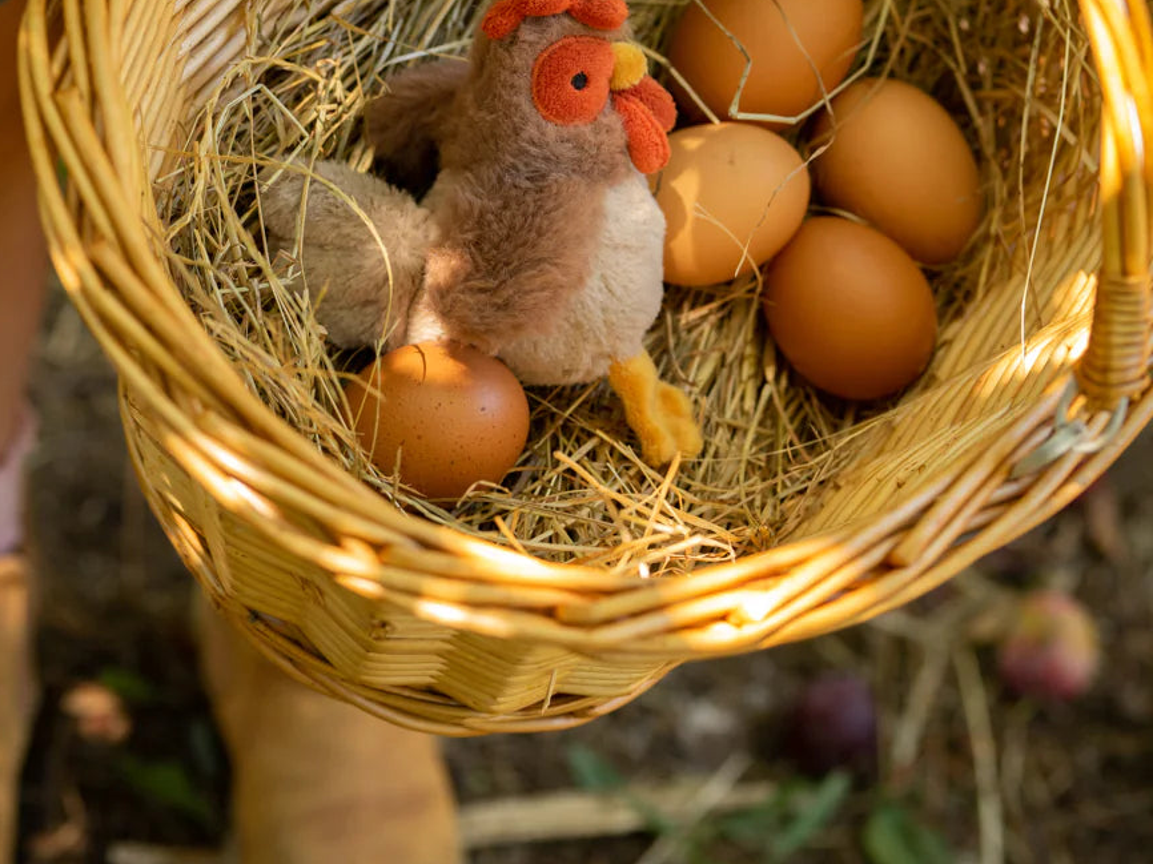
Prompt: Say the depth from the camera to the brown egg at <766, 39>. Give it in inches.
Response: Somewhere near 29.7 in.

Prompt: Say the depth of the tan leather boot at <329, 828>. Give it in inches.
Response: Somewhere near 31.9 in.

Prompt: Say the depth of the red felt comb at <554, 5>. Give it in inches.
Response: Somewhere near 27.0 in.

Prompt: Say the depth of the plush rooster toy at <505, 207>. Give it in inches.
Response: Somewhere near 26.9 in.

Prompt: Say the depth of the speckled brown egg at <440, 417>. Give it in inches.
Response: Somewhere near 25.9 in.

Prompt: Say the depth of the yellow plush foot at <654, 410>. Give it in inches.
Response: Somewhere near 27.2 in.

